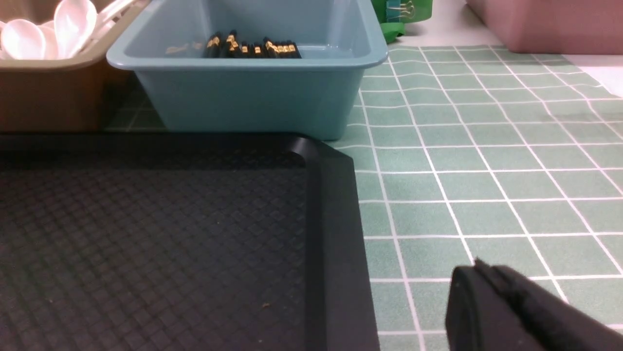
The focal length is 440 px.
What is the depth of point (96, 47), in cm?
37.8
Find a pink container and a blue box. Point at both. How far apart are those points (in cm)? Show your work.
Pink container: pixel (540, 24), depth ≈ 56.2 cm
Blue box: pixel (243, 92), depth ≈ 37.0 cm
Difference in the image plane ≈ 36.5 cm
Depth difference = 56.2 - 37.0 = 19.2 cm
Straight-line distance = √(difference in the image plane² + depth difference²) = √(36.5² + 19.2²) = 41.2 cm
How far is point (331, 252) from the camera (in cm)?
27.7
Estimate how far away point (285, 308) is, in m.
0.268
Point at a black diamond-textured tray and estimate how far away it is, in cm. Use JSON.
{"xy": [146, 234], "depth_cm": 31.7}
